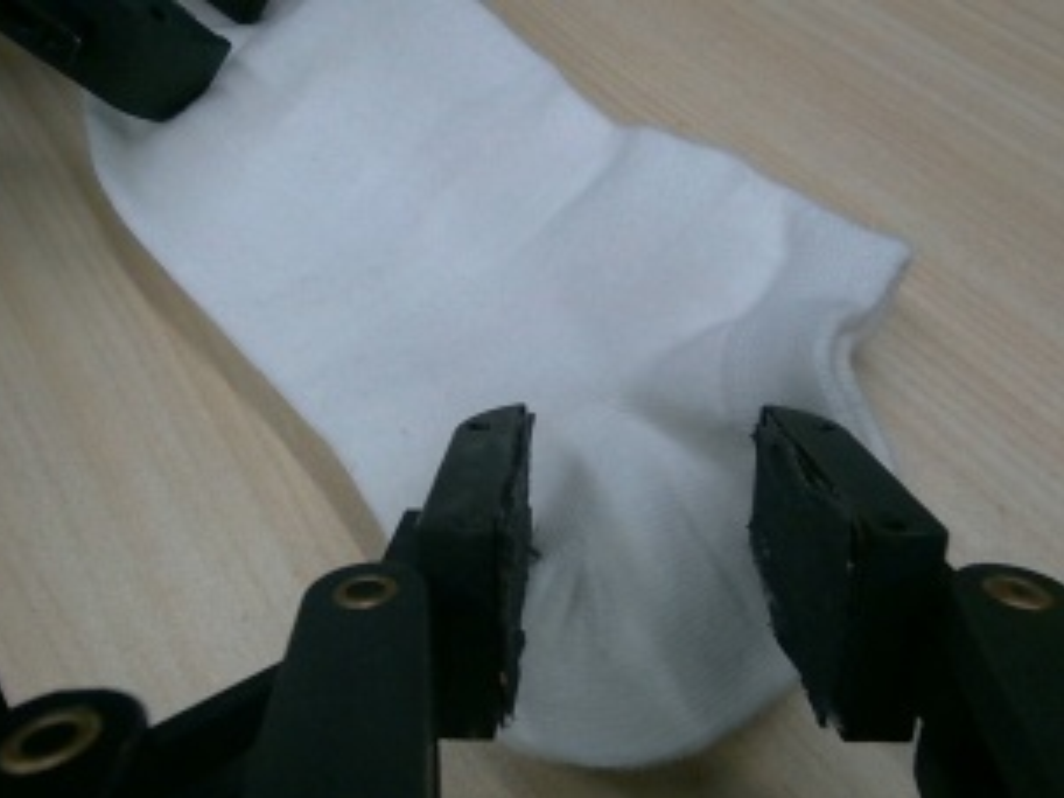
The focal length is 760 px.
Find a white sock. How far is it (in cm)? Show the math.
Pixel: (460, 253)
Edge pixels: (344, 461), (745, 168)
Apparent span = √((745 − 344)² + (461 − 168)²) = 497 px
Real span ≈ 7.8 cm
Depth = focal length × real span / apparent span = 760 × 7.8 / 497 = 11.9 cm
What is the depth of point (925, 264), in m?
0.137
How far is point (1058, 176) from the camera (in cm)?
14.3
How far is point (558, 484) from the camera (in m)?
0.101
